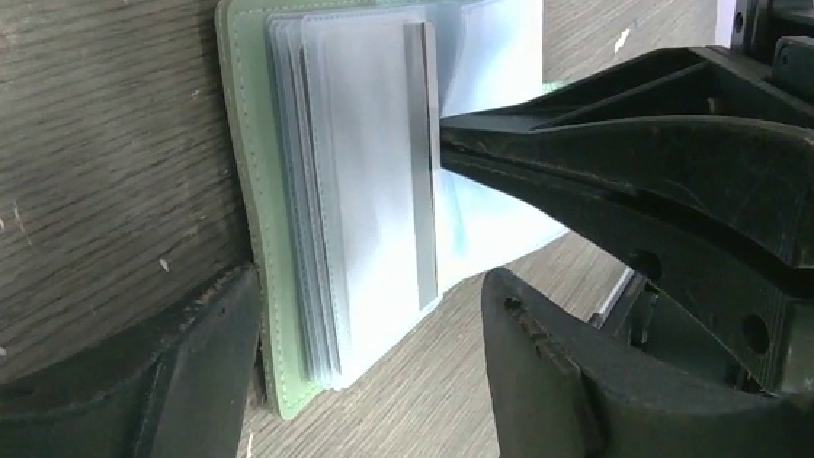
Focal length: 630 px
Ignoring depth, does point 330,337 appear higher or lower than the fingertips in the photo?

lower

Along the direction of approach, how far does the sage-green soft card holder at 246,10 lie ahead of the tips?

about 3.9 cm

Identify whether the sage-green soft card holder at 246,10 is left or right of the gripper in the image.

left

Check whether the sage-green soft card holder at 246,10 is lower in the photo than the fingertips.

no

